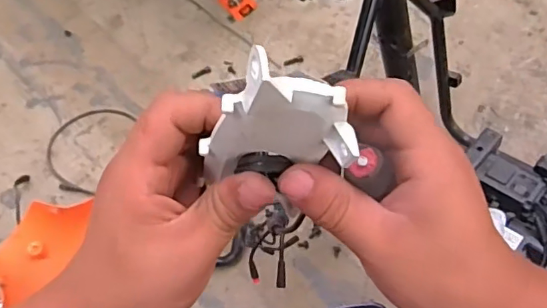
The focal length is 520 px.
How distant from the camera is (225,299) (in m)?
0.790

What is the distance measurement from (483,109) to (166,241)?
2.522 ft

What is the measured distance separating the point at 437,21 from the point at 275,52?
364mm

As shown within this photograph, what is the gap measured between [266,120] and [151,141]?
5.8 centimetres

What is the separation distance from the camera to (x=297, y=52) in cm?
98.4

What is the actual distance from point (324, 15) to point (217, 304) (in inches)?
22.11

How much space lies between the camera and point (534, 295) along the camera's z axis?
0.234 m

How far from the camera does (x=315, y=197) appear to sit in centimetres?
23.6

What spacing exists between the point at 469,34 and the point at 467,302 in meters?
0.816

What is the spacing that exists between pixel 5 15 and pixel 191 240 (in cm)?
104.7

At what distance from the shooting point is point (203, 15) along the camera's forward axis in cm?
103.8

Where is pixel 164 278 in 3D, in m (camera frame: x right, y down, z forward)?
(-0.049, 0.057, 0.240)

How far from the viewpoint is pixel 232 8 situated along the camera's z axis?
102.4 centimetres

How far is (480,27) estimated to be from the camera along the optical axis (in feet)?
3.110

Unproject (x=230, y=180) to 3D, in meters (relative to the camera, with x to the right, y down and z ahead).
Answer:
(-0.019, 0.012, 0.239)

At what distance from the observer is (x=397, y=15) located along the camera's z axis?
61.3 cm

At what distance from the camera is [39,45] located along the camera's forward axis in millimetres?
1043

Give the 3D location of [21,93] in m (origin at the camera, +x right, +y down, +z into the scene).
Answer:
(-0.470, -0.113, 0.997)
